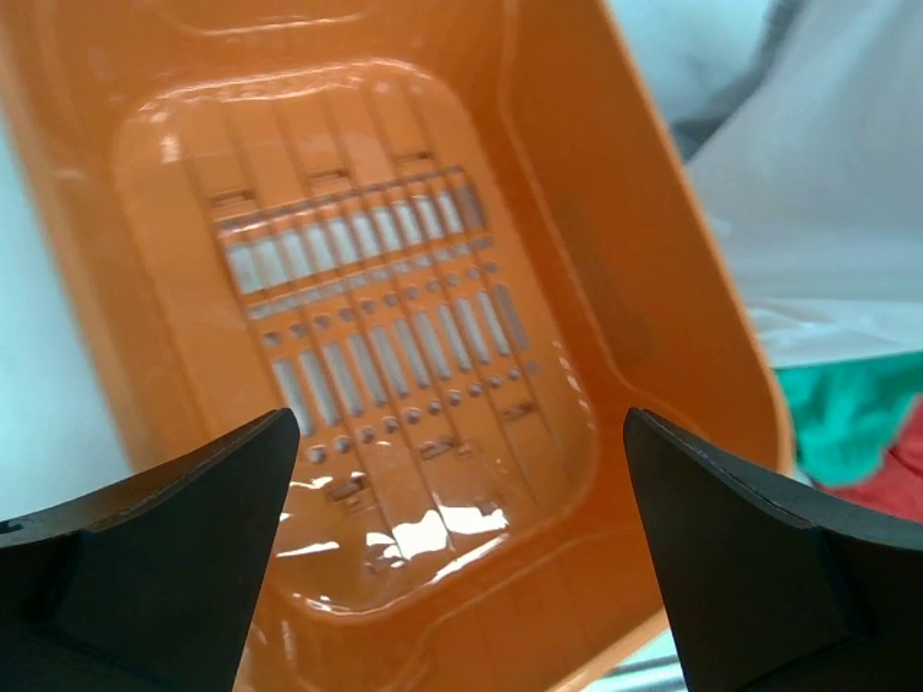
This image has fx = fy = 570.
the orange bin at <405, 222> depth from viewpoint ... 39 cm
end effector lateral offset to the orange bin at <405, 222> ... left: 4 cm
